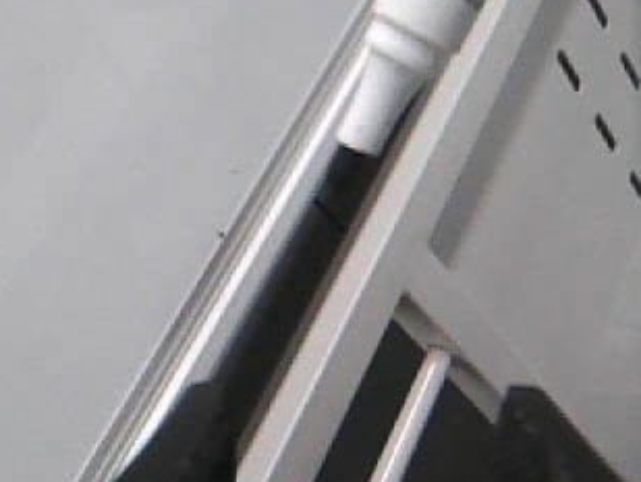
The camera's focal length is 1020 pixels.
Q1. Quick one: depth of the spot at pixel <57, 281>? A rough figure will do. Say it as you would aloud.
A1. Twenty-seven centimetres

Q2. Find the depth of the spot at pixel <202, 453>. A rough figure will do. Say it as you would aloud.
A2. Nine centimetres

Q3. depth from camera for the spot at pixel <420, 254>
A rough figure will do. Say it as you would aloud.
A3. Thirty-six centimetres

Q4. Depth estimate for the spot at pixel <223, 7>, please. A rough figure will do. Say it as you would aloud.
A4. Thirty centimetres

